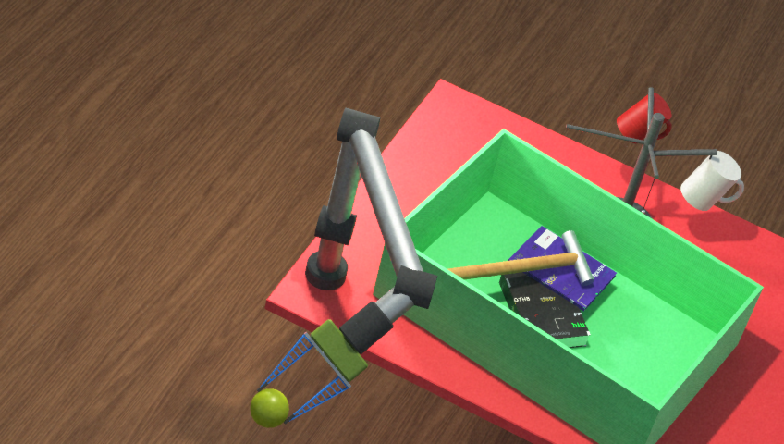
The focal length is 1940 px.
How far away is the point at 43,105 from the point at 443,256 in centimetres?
147.8

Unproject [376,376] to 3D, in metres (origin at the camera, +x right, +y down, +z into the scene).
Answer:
(-0.035, 0.354, 4.442)

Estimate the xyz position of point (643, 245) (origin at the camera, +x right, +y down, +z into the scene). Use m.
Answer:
(0.490, 0.046, 3.783)

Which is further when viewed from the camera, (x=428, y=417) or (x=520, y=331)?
(x=428, y=417)

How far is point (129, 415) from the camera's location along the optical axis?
13.956 ft

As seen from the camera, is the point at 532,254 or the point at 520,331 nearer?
the point at 520,331

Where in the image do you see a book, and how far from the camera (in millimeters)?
[564,275], 3776 millimeters

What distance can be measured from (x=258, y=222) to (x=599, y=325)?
3.990 ft

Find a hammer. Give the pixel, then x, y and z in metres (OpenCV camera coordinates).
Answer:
[534, 264], at (0.274, 0.081, 3.722)

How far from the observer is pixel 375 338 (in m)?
3.31

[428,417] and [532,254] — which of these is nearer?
[532,254]

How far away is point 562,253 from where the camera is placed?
3.76 m

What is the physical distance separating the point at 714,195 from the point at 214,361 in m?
1.23

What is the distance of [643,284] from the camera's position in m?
3.84

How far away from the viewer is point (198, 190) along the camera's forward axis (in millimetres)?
4757

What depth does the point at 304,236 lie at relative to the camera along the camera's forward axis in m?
4.71

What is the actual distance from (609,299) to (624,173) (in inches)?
14.49

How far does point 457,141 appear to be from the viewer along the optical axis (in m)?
4.05

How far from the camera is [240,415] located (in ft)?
14.12
